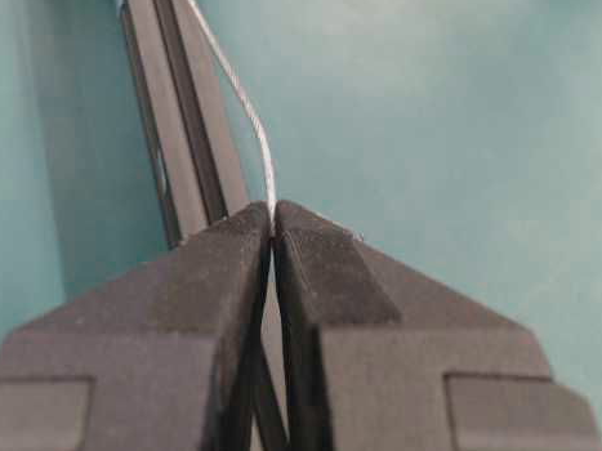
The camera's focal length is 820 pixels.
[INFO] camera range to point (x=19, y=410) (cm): 5.8
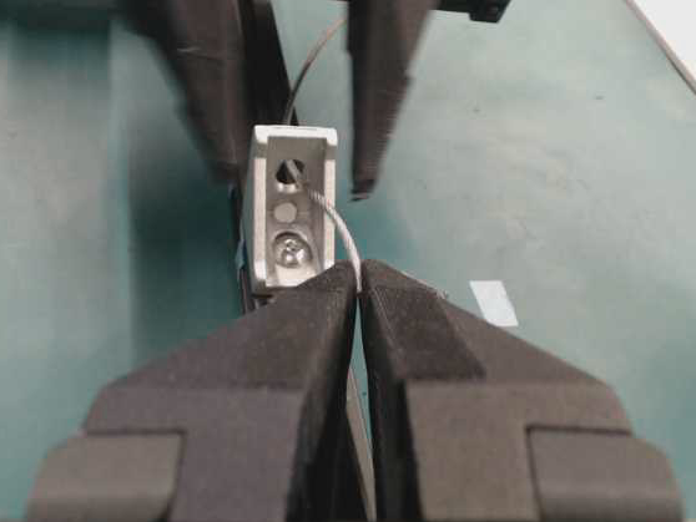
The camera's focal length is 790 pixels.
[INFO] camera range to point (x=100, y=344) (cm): 11.7
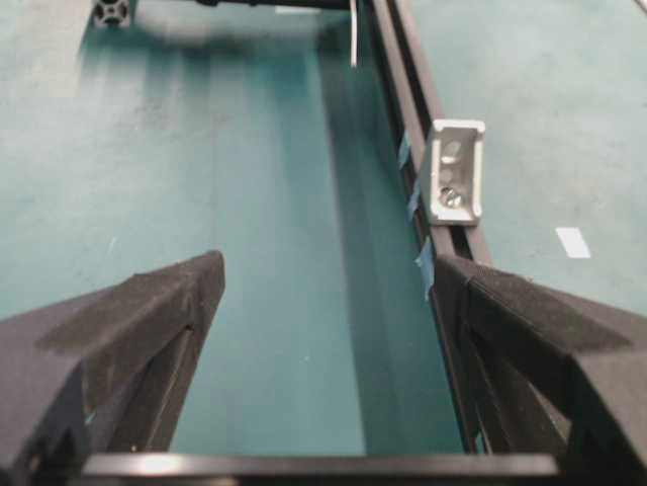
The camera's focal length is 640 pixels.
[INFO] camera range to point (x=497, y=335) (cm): 11.8
